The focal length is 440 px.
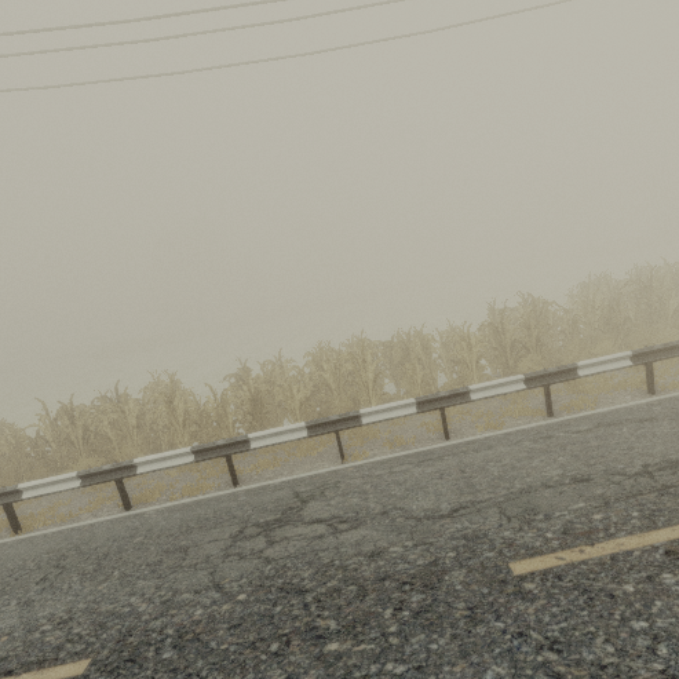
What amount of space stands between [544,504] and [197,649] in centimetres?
394

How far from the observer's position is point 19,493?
7.88m

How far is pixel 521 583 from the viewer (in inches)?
149

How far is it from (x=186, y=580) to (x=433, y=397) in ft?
15.4

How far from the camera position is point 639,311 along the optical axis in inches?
501

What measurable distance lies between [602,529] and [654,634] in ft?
4.33

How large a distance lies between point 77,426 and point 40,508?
2.09 m

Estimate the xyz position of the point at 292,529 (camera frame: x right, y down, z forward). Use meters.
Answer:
(-0.61, 2.53, 5.69)

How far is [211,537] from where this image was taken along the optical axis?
5996mm

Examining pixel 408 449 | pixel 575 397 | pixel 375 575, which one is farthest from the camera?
pixel 575 397

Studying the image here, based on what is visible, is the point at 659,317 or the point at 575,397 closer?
the point at 575,397

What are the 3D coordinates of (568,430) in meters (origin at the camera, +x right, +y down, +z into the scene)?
(3.76, 1.51, 6.91)

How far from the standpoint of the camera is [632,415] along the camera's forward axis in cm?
693

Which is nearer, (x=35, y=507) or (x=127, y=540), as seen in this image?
(x=127, y=540)

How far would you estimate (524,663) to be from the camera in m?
3.01

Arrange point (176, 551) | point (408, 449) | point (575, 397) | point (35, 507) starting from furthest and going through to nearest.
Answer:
point (35, 507) > point (575, 397) > point (408, 449) > point (176, 551)

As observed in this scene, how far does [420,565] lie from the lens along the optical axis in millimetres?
4347

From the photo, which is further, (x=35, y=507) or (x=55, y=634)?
(x=35, y=507)

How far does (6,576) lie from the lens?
6269 mm

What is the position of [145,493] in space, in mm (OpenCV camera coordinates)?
(-3764, 3048, 8652)

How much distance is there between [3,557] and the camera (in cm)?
698
